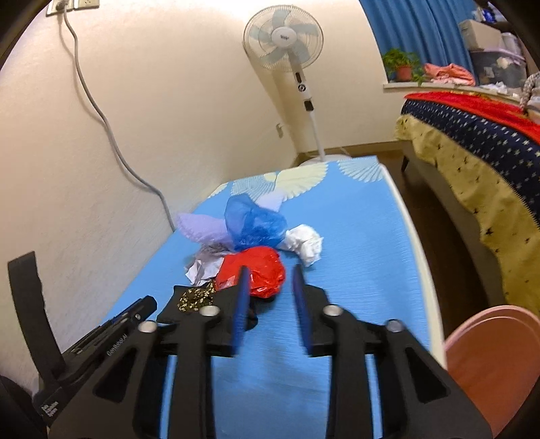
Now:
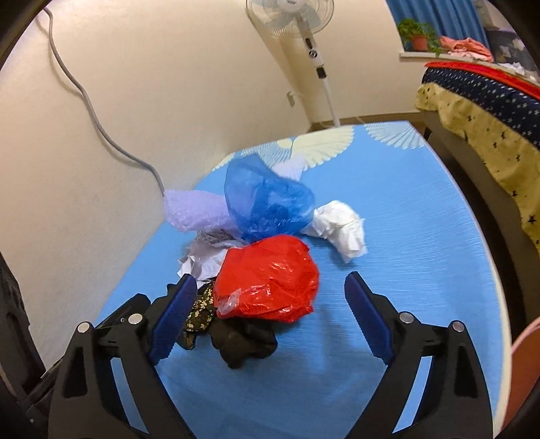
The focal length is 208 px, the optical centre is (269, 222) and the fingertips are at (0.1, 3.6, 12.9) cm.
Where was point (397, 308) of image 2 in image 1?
[334, 299]
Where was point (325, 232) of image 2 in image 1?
[293, 246]
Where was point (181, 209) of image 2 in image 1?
[193, 227]
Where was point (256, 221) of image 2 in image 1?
[244, 237]
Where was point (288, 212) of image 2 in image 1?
[267, 231]
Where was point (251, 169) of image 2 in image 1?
[242, 202]
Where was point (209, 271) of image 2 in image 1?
[209, 273]
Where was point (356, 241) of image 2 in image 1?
[312, 251]
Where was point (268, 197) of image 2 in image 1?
[253, 221]
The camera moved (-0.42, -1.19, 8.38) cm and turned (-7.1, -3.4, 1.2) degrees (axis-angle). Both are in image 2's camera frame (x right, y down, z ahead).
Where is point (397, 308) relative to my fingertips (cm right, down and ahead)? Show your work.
Same point in image 1: (334, 299)
Lens distortion: too large to triangulate
Depth ≈ 12.2 cm
Right of the camera ≈ 9.4 cm
Down from the camera ≈ 6.3 cm
Offset = (right, down, depth) - fingertips = (9.4, 6.3, 12.2) - (0.1, 3.6, 12.9) = (9.3, 2.7, -0.7) cm
Would the fingertips close on that exact spot? no
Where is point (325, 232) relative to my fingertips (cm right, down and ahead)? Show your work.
Same point in image 1: (293, 246)
Lens distortion: too large to triangulate
Depth ≈ 18.7 cm
Right of the camera ≈ 5.2 cm
Down from the camera ≈ 0.9 cm
Offset = (right, down, depth) - fingertips = (5.2, 0.9, 18.7) - (0.1, 3.6, 12.9) = (5.1, -2.7, 5.8) cm
Would the fingertips close on that exact spot? no
